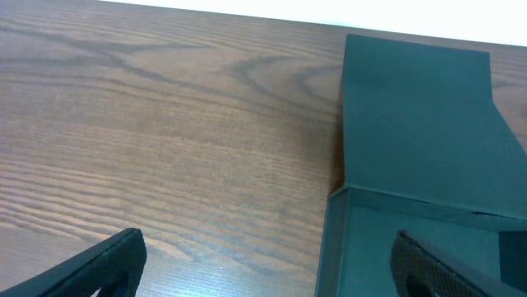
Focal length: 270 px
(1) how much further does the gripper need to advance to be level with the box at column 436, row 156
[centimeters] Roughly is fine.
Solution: About 18 centimeters.
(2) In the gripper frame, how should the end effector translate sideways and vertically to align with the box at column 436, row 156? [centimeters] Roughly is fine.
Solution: 18 centimeters right, 6 centimeters down.
